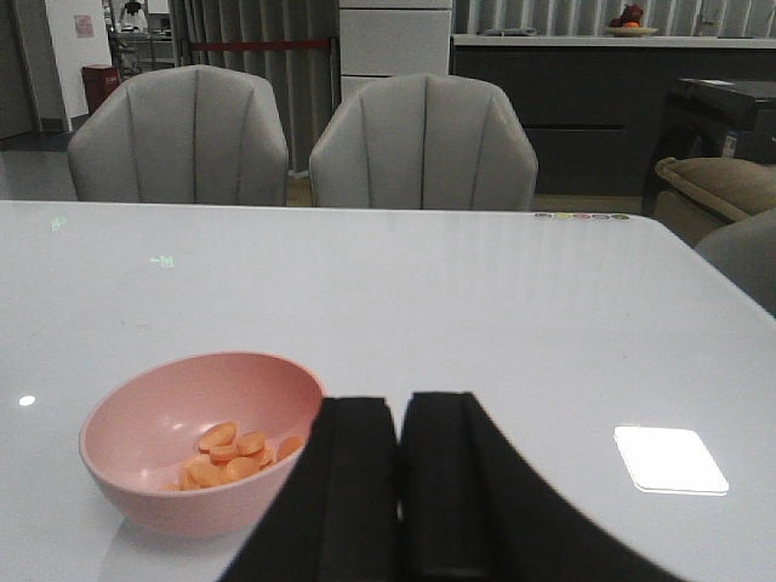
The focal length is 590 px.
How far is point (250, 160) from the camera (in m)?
1.245
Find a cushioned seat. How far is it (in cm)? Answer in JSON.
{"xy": [184, 133], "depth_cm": 129.6}
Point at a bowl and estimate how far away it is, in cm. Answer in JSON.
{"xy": [141, 431], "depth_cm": 37.5}
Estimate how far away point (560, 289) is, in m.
0.646
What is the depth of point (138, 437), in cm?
37.2
